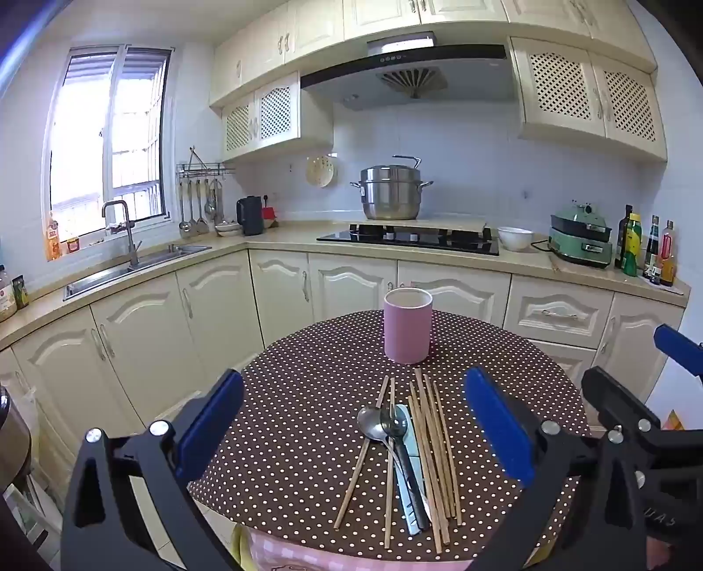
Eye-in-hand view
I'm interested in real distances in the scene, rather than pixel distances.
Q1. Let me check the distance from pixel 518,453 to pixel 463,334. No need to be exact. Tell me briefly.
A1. That's roughly 499 millimetres.

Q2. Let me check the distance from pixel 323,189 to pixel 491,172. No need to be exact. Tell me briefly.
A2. Around 1044 millimetres.

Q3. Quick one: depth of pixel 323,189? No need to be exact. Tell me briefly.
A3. Looks like 1670 millimetres.

